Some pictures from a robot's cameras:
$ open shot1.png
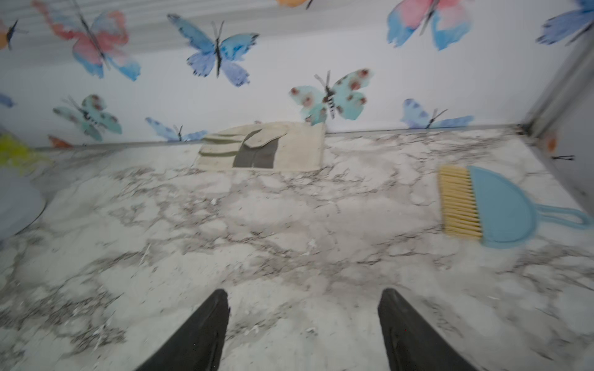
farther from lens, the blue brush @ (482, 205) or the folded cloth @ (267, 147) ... The folded cloth
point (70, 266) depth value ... 304mm
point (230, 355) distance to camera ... 217mm
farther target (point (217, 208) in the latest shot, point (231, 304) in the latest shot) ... Point (217, 208) in the latest shot
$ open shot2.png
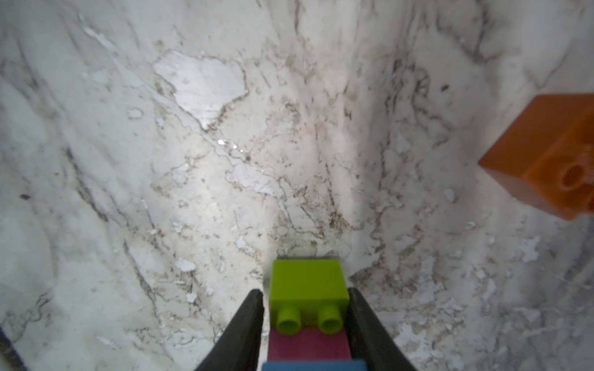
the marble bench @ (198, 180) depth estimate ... 86mm
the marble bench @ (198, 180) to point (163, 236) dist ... 32mm
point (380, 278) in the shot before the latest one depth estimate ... 244mm
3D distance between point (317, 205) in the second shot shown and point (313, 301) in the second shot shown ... 36mm
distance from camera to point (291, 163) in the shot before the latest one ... 377mm
